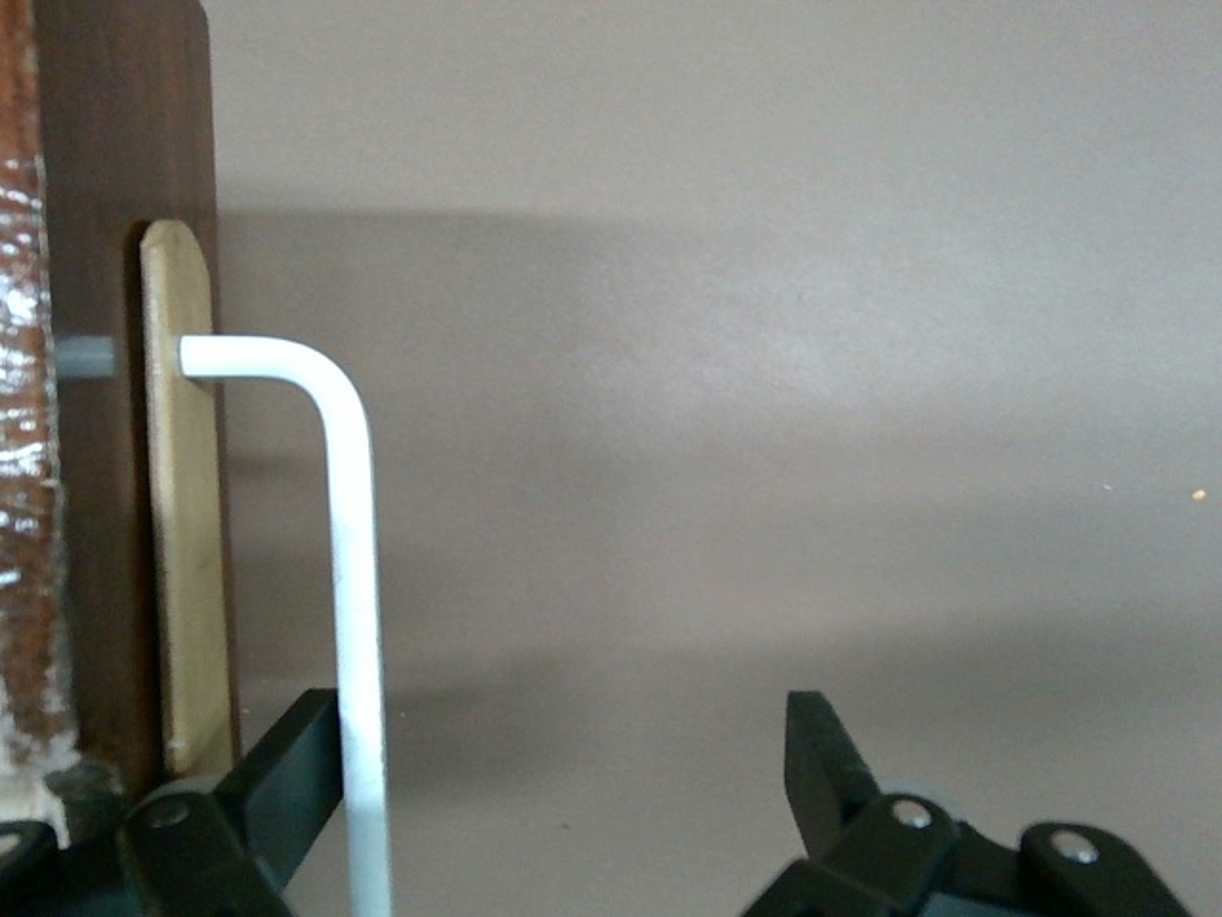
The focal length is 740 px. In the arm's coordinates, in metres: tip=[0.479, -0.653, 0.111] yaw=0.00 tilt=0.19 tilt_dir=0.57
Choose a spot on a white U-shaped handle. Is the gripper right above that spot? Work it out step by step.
White U-shaped handle: at (205, 354)
Going straight down, the gripper lands at: (540, 638)
Offset right in the image ≈ -0.066 m
Offset up in the image ≈ 0.083 m
Image right, in the arm's axes = (cos(yaw), sin(yaw)) = (cos(0.00), sin(0.00)) = (1.000, 0.000)
Image up, in the arm's axes = (-sin(yaw), cos(yaw)) = (0.000, 1.000)
Move = offset right × image right + offset up × image up = -0.066 × (1.000, 0.000) + 0.083 × (0.000, 1.000) = (-0.066, 0.083) m
Goal = tip + move = (0.479, -0.653) + (-0.066, 0.083) = (0.413, -0.570) m
Distance to move = √((-0.066)² + 0.083²) = 0.106 m
Lined up (within 0.02 m)? 0.106 ≥ 0.02, so no
